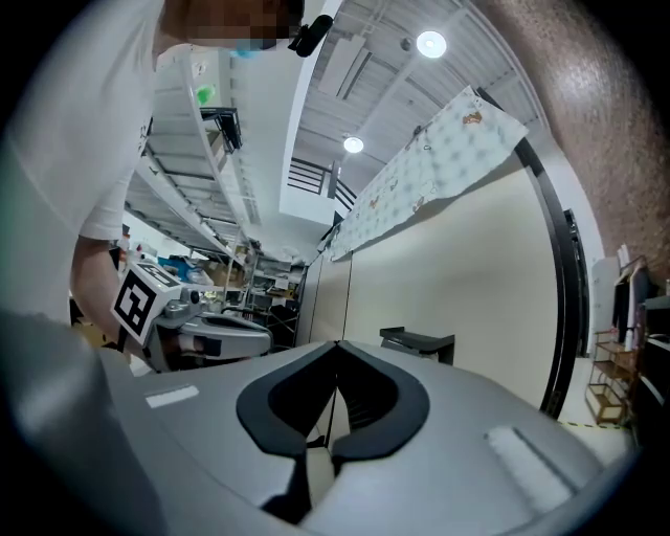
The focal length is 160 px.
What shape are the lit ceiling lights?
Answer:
Round
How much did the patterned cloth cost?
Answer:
The photo can't show what the patterned cloth cost.
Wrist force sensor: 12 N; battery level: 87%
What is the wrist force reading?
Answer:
The wrist force sensor reads 12 N.
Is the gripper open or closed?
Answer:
Slightly open
Compared with pixel 284,287, is pixel 330,317 closer to the camera? Write 1 for yes and 0 for no.
Answer:
1
distance from camera to the holder at 419,342? Answer in cm. Digits only.
Answer:
29.9
